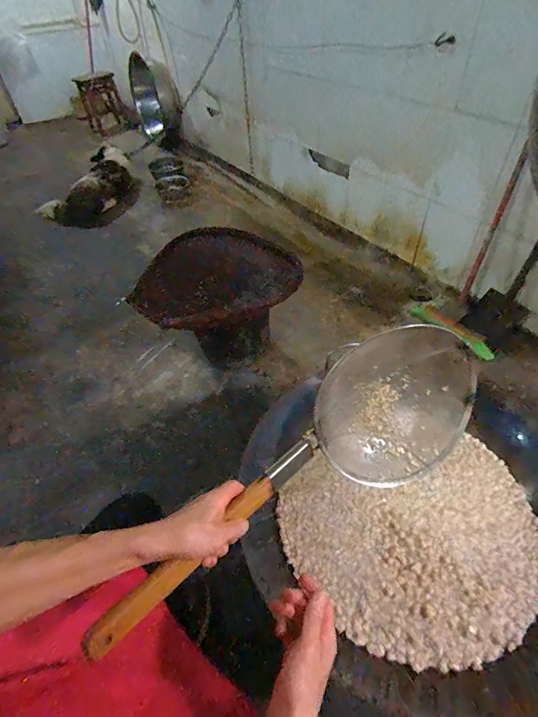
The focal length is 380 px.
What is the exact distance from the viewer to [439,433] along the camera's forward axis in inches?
26.54

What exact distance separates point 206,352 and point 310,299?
54.2cm

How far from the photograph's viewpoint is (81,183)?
226.6 centimetres

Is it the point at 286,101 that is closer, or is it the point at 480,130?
the point at 480,130

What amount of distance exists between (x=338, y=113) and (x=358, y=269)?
752mm

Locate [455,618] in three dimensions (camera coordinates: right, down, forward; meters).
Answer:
(0.329, 0.460, 0.666)

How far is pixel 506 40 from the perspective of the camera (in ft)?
3.712

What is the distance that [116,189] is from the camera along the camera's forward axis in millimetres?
2375

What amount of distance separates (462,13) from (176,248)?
3.896ft

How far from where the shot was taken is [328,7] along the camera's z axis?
5.087ft

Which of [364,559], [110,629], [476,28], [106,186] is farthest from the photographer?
[106,186]

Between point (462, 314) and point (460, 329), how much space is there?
0.108 meters

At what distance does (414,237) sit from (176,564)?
66.30 inches

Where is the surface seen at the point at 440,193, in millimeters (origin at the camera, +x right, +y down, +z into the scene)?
(702, -675, 1545)

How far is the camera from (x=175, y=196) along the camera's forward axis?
99.75 inches

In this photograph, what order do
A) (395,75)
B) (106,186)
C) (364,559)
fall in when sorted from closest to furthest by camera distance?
(364,559) < (395,75) < (106,186)

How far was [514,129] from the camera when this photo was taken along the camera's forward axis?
1.192 metres

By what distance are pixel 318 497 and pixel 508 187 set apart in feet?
3.842

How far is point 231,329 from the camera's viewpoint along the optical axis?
1.470 m

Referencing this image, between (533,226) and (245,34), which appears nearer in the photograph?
(533,226)

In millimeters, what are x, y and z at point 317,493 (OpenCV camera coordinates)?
(107, 295, 827)

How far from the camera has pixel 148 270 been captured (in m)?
1.398

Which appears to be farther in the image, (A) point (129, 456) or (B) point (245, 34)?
(B) point (245, 34)
